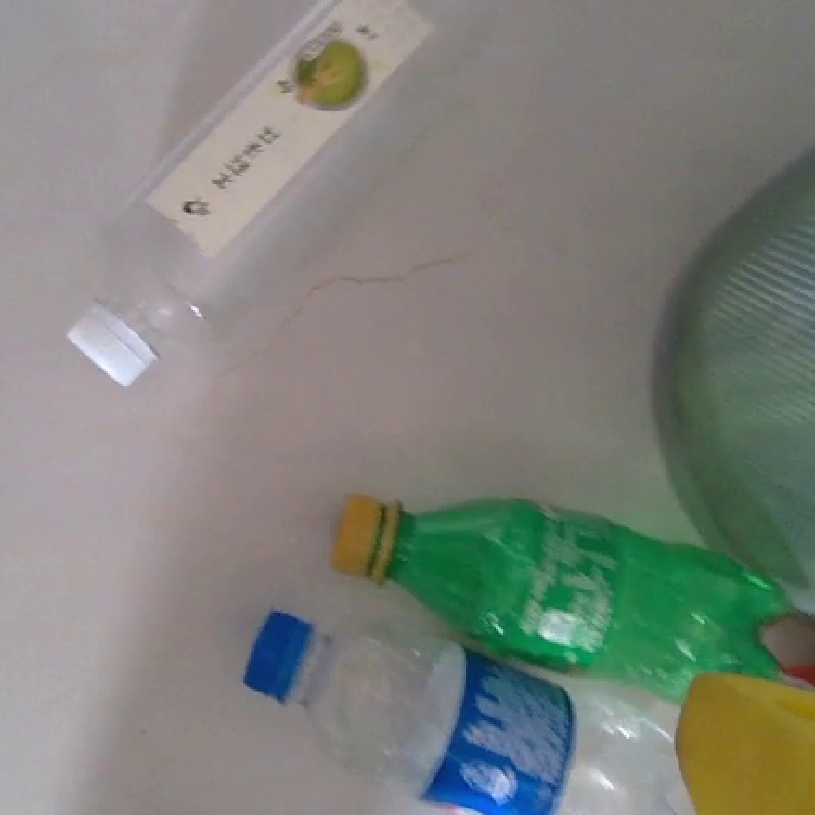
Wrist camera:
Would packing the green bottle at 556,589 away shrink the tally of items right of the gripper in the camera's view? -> yes
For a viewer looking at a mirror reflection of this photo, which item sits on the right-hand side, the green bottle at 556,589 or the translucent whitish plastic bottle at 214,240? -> the translucent whitish plastic bottle
